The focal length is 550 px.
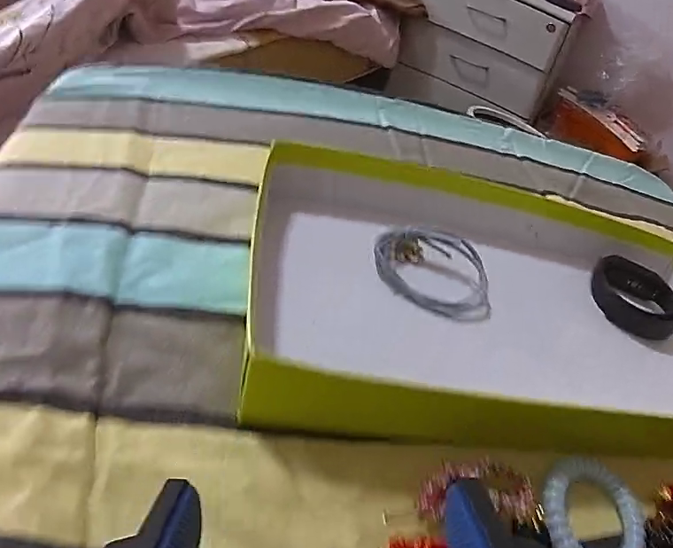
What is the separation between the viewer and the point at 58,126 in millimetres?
305

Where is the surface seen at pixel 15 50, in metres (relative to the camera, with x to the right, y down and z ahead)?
(-0.350, -0.261, 0.494)

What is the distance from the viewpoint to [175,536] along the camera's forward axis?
0.294ft

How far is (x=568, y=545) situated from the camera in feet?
0.523

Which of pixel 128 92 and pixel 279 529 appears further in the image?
pixel 128 92

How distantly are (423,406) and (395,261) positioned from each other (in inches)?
4.21

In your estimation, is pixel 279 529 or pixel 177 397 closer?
pixel 279 529

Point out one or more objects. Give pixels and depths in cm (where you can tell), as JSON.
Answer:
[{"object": "light-blue coil bracelet", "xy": [590, 530]}, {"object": "grey cord necklace", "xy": [430, 274]}, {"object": "lime-green box", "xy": [297, 411], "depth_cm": 17.4}, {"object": "black wristband", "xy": [636, 306]}]

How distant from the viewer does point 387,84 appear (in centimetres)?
140.6

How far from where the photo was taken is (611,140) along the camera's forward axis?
1.384 meters

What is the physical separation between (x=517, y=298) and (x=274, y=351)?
13.5 centimetres

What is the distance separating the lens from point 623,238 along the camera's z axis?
31.7 cm

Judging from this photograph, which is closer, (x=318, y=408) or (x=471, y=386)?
(x=318, y=408)

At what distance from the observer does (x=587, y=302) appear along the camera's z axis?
28.7cm

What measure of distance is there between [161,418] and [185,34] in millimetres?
805

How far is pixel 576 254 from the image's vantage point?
32.0 centimetres

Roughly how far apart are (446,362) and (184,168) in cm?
17.7

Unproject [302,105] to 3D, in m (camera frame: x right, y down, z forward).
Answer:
(-0.025, -0.125, 0.389)
